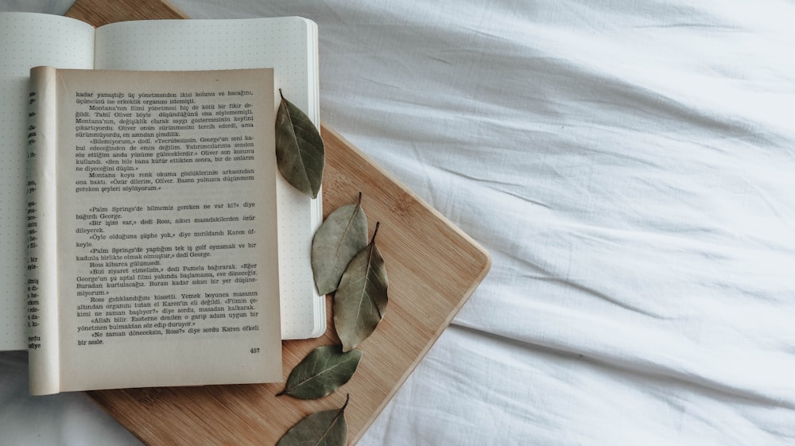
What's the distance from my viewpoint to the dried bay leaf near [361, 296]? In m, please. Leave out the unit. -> 0.556
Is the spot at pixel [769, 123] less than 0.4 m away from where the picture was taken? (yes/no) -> No
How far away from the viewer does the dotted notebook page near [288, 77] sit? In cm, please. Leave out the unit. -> 55.5
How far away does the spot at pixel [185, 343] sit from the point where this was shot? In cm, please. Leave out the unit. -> 53.9
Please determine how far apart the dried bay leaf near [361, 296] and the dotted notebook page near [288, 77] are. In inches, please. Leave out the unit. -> 6.0
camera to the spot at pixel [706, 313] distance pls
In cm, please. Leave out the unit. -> 61.4
